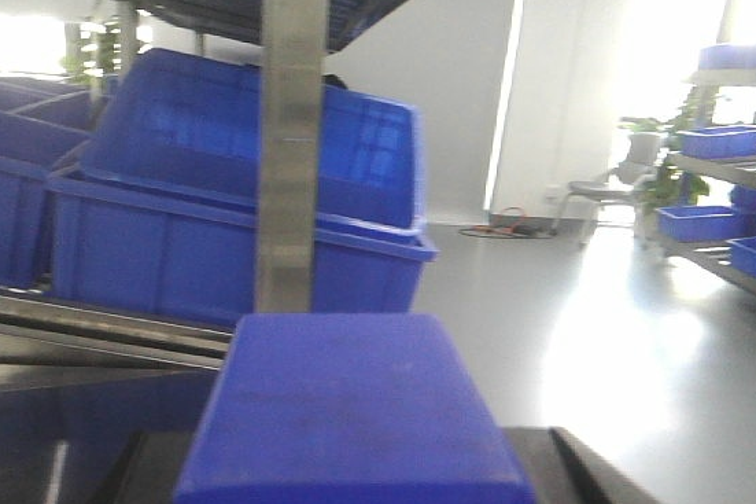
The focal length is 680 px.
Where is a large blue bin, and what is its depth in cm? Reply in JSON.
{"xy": [356, 499], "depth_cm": 7.3}
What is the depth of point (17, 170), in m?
0.839
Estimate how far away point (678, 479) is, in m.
1.977
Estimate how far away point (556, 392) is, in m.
2.476
